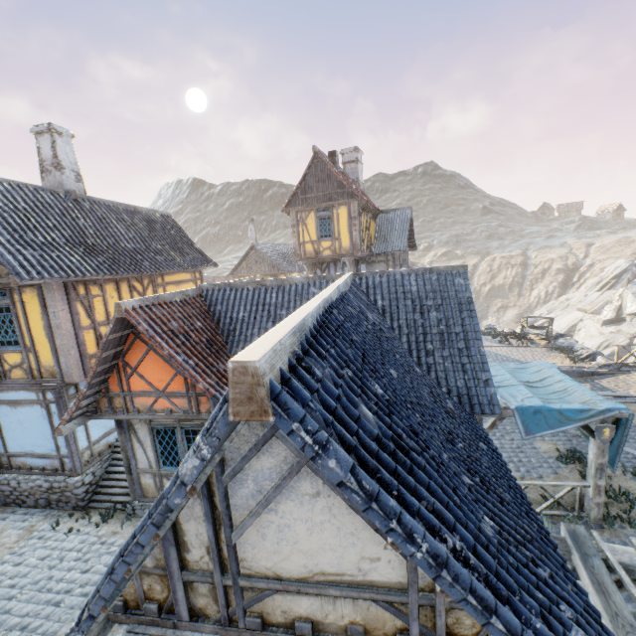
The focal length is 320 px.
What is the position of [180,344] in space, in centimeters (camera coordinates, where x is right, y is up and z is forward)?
(-314, -60, 726)

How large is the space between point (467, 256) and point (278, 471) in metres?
84.9

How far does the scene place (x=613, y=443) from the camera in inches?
306

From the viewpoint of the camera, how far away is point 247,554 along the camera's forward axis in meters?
2.92

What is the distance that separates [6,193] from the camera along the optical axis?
9.25 meters

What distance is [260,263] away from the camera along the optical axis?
31094 mm

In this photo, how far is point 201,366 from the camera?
7.29 meters

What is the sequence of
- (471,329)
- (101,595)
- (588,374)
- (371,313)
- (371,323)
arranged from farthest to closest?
(588,374)
(471,329)
(371,313)
(371,323)
(101,595)

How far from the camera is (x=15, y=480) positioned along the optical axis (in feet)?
32.7

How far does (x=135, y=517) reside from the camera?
30.4 ft

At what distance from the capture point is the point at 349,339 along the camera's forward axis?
363 cm

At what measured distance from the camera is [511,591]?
213cm

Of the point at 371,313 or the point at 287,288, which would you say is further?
the point at 287,288

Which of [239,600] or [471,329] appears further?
[471,329]

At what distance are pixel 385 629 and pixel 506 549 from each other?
4.28ft

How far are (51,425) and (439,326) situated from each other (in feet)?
38.0

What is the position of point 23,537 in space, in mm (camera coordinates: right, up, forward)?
(-8245, -6132, 8898)

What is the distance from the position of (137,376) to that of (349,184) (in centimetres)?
1515

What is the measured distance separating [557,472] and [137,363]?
12.4m

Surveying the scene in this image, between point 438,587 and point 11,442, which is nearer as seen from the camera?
point 438,587

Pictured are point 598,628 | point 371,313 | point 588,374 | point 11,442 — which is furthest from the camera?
point 588,374

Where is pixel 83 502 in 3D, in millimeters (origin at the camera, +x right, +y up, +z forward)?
(-7135, -5620, 9695)

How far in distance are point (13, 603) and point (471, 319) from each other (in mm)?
12323
